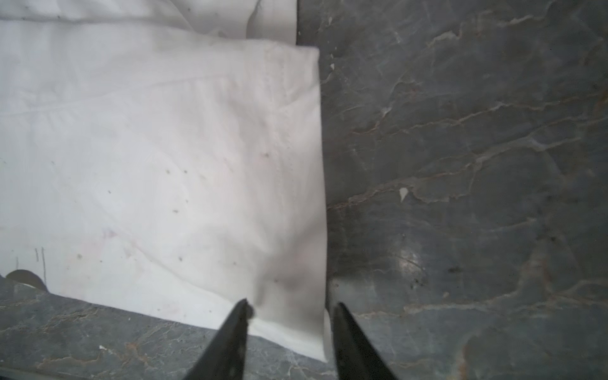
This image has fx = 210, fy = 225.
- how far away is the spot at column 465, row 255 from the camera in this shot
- 0.121 metres
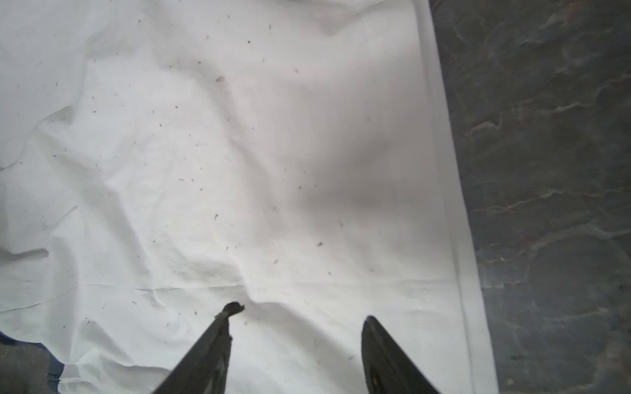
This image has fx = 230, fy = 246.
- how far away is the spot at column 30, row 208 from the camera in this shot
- 0.245 metres
